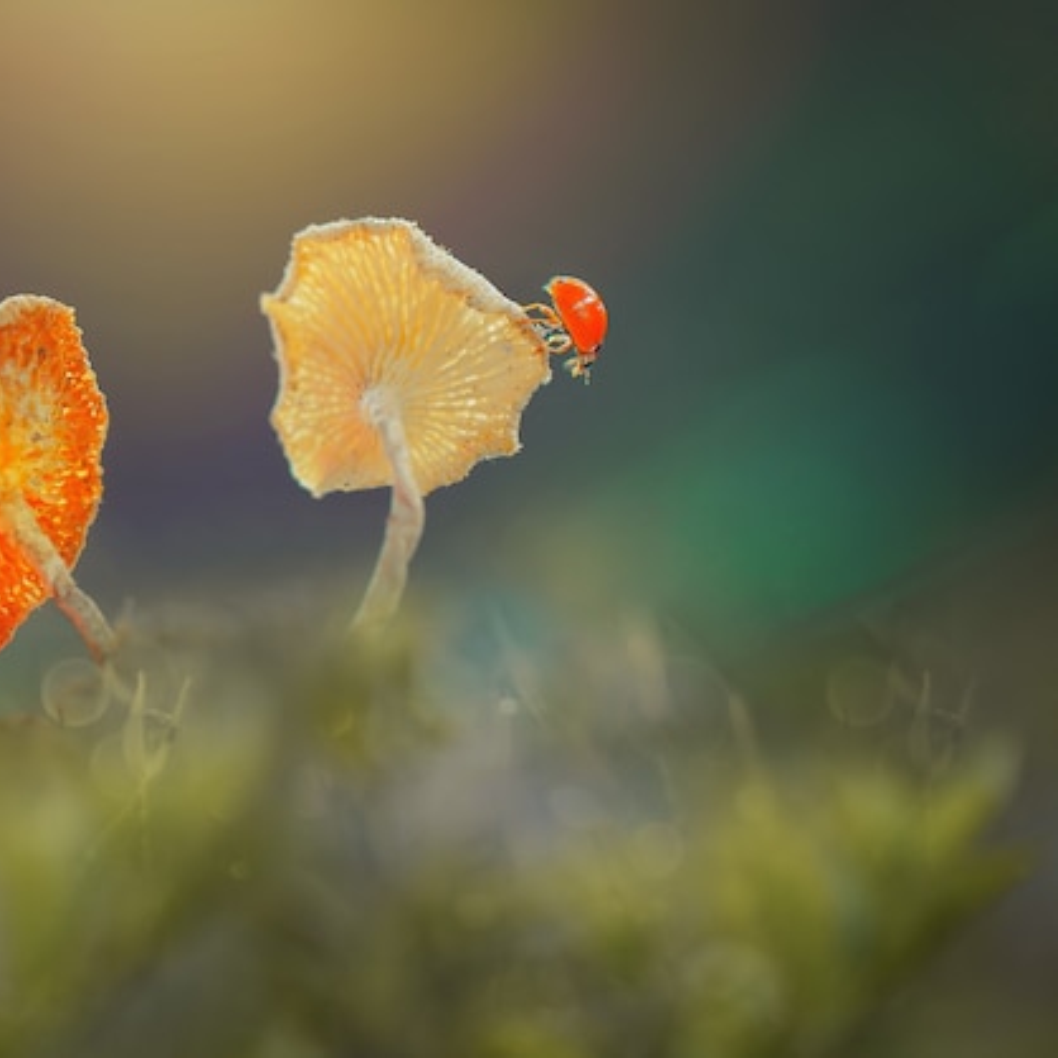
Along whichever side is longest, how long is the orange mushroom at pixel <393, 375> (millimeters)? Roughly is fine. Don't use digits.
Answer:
Twenty-four millimetres
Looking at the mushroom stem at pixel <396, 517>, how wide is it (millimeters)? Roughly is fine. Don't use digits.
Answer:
Two millimetres
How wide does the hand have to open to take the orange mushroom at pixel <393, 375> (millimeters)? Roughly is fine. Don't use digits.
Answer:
Sixteen millimetres
